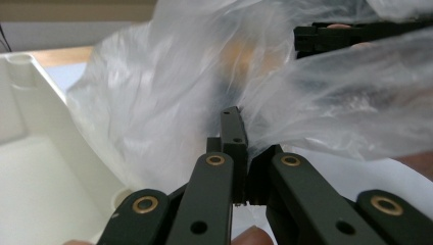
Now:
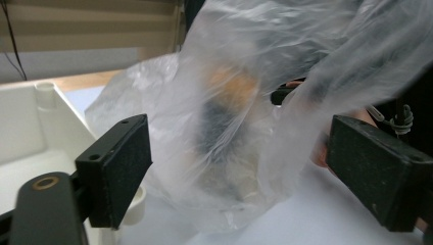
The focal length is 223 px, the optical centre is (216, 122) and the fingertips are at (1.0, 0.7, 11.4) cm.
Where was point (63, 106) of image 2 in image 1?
[44, 84]
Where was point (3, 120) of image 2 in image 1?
out of view
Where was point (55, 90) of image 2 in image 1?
[33, 64]
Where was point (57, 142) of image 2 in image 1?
[39, 126]
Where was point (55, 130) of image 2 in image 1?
[36, 112]
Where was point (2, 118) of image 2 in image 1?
out of view
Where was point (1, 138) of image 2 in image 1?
out of view
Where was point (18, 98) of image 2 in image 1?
out of view
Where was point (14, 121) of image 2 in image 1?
out of view
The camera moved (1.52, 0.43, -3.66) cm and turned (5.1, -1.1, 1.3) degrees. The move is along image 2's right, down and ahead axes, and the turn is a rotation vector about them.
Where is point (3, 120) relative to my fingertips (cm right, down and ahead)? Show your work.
In image 1: out of view, so can't triangulate
Estimated depth ≈ 22.3 cm
Right of the camera ≈ -21.6 cm
Down from the camera ≈ -0.2 cm
Offset = (right, down, depth) − fingertips = (-21.6, -0.2, 22.3) − (1.0, 0.7, 11.4) = (-22.6, -0.9, 10.9) cm
If I closed now, would that point be between the fingertips? no
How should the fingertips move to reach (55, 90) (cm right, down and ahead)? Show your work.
In image 1: (33, 64)
Lens distortion: small
Without the rotation = (33, 64) rotated by (-5.1, 1.1, -1.3) degrees = (42, 89)
Shift in x = 42 − 55 = -13 px
Pixels from centre = 42 − 216 = -174 px
Depth = (focal length × move right − pixels from centre × move ahead) ÷ shift = (223 × 1.52 − (-174) × (-3.66)) ÷ (-13) = (338.96 − 636.84) ÷ (-13) = -297.88 ÷ (-13) = 22.9 cm
Right of the camera ≈ -16.8 cm
Down from the camera ≈ -3.4 cm
Offset = (right, down, depth) − fingertips = (-16.8, -3.4, 22.9) − (1.0, 0.7, 11.4) = (-17.8, -4.1, 11.5) cm
If I closed now, would that point be between the fingertips? no
